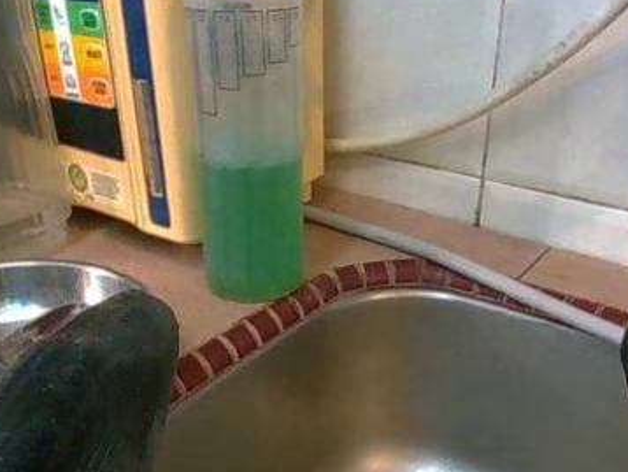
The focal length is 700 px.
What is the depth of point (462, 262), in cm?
44.2
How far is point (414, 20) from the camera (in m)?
0.48
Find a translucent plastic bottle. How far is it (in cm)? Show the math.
Pixel: (249, 132)
Edge pixels: (198, 121), (301, 114)
Size in the image = sqrt((301 - 198)**2 + (121 - 114)**2) = 103 px
True size ~ 5.4 cm
Depth = focal length * true size / size in the image = 700 * 5.4 / 103 = 36.7 cm
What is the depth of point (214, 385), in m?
0.36
